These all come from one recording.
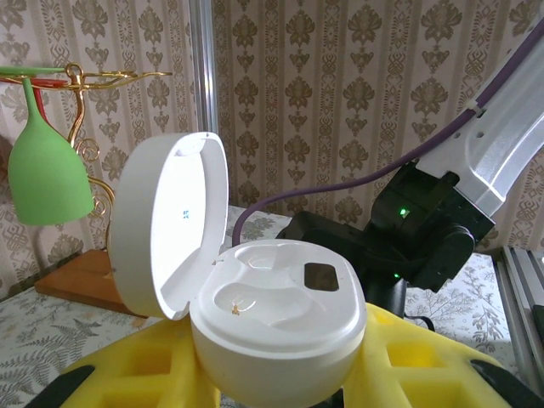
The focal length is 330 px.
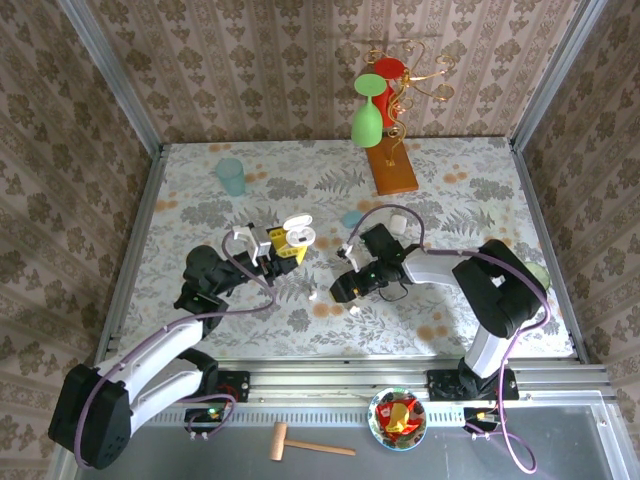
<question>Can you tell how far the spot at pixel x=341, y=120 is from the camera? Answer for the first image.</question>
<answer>The camera is 74.9 centimetres from the spot at pixel x=341, y=120.</answer>
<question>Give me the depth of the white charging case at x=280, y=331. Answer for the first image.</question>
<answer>About 6.3 centimetres from the camera.</answer>
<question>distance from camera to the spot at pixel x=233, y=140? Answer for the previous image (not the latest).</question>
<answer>The camera is 89.7 centimetres from the spot at pixel x=233, y=140.</answer>
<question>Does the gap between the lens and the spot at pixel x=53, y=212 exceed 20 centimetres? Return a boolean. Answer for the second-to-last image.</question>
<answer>True</answer>
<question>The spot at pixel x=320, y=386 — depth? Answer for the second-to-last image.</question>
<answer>6.4 centimetres from the camera.</answer>
